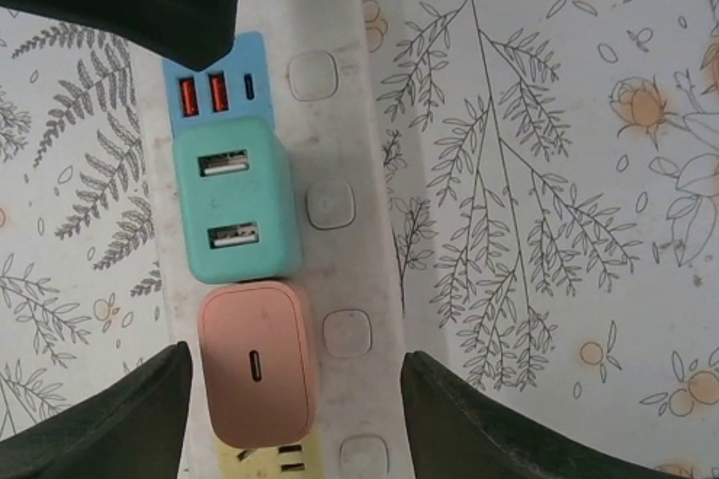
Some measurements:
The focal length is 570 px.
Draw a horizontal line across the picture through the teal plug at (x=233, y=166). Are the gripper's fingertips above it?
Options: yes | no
no
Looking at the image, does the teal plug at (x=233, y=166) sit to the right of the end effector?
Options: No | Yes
No
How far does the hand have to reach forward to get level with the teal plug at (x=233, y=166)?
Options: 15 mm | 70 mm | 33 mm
33 mm
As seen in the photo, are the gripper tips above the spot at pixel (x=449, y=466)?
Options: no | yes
yes
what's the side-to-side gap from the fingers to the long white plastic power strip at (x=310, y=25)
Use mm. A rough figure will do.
right 4 mm
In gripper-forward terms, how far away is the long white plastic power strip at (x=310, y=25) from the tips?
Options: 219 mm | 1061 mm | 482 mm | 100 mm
100 mm
